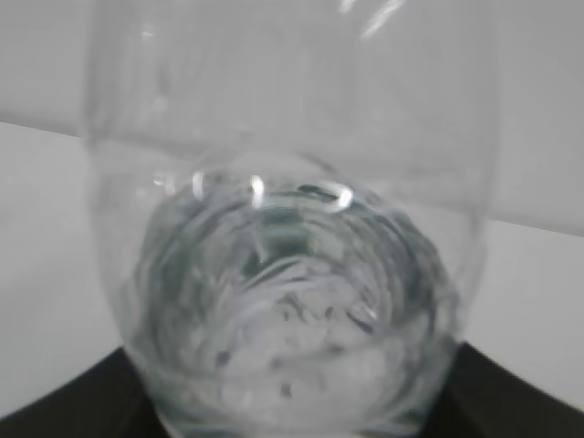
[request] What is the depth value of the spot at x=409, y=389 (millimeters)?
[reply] It's roughly 92 mm from the lens.
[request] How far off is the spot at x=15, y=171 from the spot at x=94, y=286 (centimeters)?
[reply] I get 29.4 cm.
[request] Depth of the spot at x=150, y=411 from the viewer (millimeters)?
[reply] 71 mm.
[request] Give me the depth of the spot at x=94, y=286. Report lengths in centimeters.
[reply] About 37.2 cm from the camera.
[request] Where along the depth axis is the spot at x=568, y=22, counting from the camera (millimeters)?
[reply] Looks like 384 mm.
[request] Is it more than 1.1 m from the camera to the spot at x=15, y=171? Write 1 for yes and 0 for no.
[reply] 0
